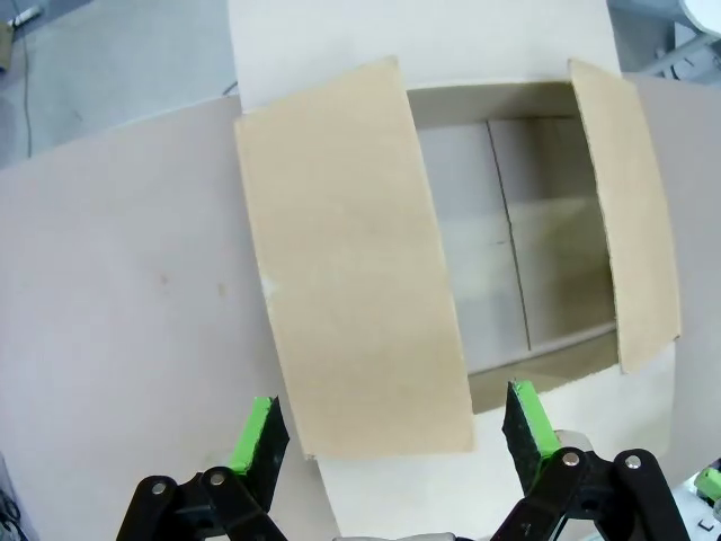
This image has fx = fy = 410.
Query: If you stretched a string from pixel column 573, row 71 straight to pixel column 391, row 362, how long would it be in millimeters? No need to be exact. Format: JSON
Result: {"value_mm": 246}
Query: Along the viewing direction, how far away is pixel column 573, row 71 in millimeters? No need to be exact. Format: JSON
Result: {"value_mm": 247}
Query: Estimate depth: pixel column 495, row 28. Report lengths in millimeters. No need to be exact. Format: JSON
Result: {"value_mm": 278}
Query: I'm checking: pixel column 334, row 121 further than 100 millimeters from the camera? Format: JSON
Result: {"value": true}
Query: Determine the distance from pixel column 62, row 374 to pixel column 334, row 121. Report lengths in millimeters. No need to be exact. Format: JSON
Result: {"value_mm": 387}
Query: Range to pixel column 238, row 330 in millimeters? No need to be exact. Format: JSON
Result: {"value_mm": 371}
